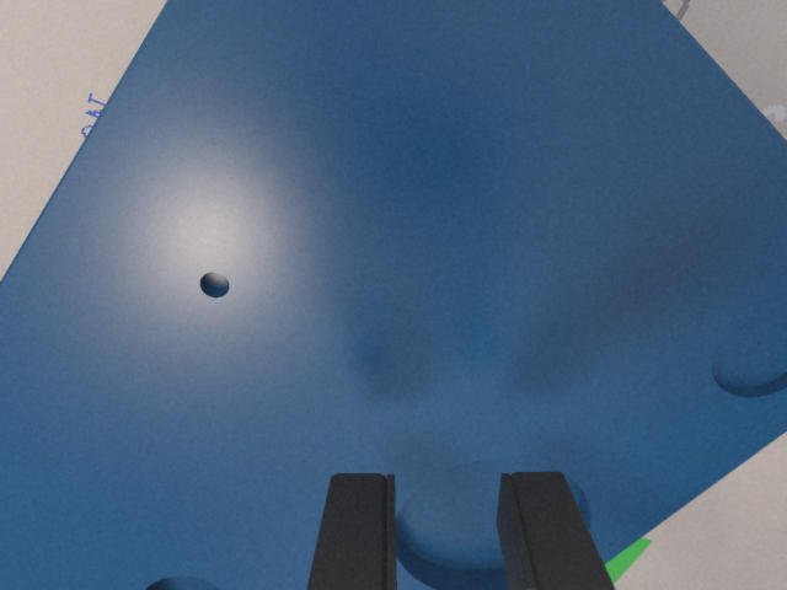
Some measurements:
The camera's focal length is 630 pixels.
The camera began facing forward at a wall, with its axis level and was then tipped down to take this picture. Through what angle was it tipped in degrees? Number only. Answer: 61
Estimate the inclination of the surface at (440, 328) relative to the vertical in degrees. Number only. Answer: 90
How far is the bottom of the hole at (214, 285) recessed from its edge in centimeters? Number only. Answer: 0.4
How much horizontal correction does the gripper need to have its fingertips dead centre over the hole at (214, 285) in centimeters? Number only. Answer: 5.0
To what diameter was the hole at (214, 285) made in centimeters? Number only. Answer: 0.5
